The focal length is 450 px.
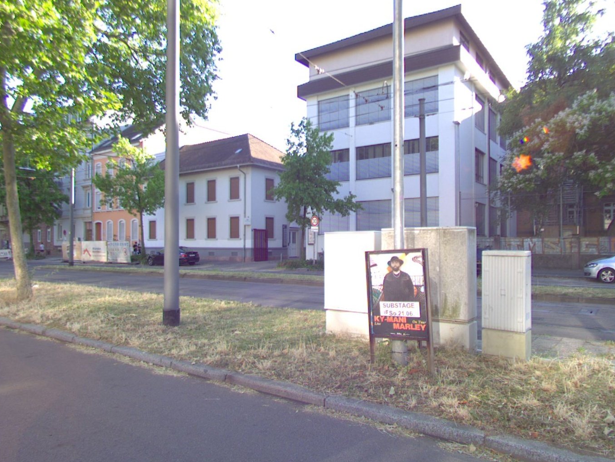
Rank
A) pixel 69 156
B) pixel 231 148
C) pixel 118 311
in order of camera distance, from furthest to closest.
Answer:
pixel 231 148 → pixel 69 156 → pixel 118 311

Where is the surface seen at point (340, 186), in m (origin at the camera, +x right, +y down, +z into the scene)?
(2.05, -2.63, 27.57)

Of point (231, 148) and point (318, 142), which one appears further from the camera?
point (231, 148)

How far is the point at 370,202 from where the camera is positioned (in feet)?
101

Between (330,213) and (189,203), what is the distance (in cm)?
1876

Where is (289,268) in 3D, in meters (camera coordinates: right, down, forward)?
(-1.10, 2.26, 28.19)

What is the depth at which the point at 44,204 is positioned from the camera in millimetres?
48016

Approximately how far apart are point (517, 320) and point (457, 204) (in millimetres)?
19339

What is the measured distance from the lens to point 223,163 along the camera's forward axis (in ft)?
126

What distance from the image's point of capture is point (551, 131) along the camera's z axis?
2251 centimetres

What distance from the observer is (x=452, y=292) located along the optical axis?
17.4 ft

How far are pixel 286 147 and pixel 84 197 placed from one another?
3387cm

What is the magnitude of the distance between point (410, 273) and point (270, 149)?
135ft

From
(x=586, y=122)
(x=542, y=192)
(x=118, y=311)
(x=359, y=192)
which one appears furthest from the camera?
(x=359, y=192)

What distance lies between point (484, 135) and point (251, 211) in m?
18.9

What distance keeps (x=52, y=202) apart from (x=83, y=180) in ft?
15.0

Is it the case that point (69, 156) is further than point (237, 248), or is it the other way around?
point (237, 248)

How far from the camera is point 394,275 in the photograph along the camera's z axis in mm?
4554

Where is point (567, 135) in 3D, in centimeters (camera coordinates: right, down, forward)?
(1383, -495, 2411)

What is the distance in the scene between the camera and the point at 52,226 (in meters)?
49.6

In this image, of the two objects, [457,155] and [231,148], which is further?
[231,148]

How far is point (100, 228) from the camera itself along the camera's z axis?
1958 inches

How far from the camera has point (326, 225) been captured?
3277cm
